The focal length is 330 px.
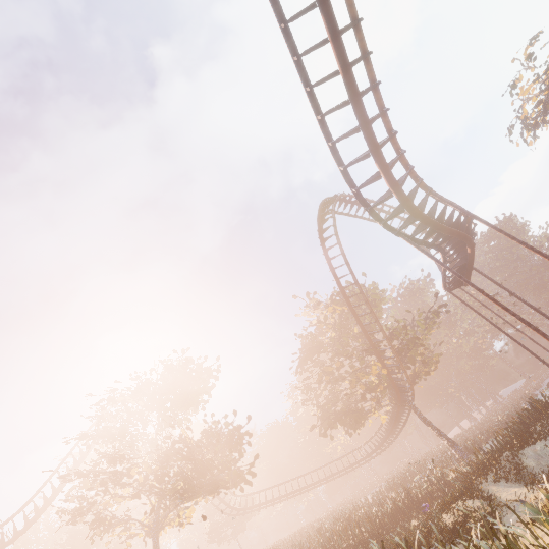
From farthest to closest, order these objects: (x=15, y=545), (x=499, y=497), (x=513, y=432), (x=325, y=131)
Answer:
(x=15, y=545) → (x=513, y=432) → (x=499, y=497) → (x=325, y=131)

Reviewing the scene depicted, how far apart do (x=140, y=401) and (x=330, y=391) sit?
58.9 ft

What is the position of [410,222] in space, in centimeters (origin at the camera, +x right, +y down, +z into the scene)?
(554, -208, 1304)

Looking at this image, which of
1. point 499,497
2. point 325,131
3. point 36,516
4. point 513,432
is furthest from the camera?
point 36,516

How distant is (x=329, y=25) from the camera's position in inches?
364

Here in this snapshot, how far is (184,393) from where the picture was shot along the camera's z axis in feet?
76.4

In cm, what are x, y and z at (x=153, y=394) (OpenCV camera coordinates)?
(-780, 780, 2126)

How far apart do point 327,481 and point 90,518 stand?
30286mm

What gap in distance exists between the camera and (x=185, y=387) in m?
23.6

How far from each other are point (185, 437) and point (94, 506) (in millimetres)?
6306

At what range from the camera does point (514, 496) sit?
12.6 metres

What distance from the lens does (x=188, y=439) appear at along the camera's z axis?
19.5 meters

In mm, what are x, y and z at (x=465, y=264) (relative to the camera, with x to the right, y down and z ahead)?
(11512, -580, 19220)

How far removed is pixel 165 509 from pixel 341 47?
2379 cm

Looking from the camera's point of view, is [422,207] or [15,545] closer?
[422,207]

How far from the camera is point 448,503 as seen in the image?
13720 mm

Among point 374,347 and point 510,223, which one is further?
point 510,223

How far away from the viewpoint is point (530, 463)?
13980mm

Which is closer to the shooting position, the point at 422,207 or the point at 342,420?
the point at 422,207

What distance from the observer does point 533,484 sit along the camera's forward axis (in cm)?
1310

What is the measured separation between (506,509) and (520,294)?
73452 mm

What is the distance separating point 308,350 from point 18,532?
86.9ft

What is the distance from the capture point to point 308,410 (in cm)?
6832
